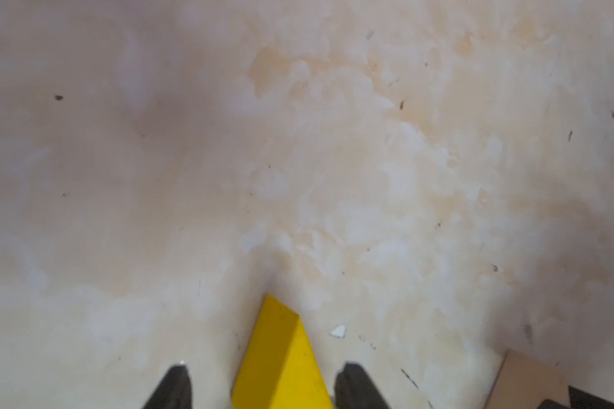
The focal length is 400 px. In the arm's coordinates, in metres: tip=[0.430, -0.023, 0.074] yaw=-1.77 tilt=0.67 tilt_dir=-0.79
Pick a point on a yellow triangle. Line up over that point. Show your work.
Yellow triangle: pixel (284, 389)
Spot straight below the gripper: (197, 318)
Offset right in the picture ~ 0.023 m
Offset up in the picture ~ -0.017 m
Picture right, in the arm's axes = (cos(yaw), sin(yaw)) = (cos(-1.77), sin(-1.77)) = (-0.198, -0.980)
Picture up, in the arm's axes = (-sin(yaw), cos(yaw)) = (0.980, -0.198)
Move = offset right * picture right + offset up * picture up = 0.023 * (-0.198, -0.980) + (-0.017) * (0.980, -0.198) = (-0.021, -0.019) m
New position = tip + move = (0.430, -0.023) + (-0.021, -0.019) = (0.409, -0.042) m
Distance to move = sqrt((-0.021)**2 + (-0.019)**2) = 0.028 m
Lined up to begin with (within 0.02 m)? 0.028 >= 0.02, so no
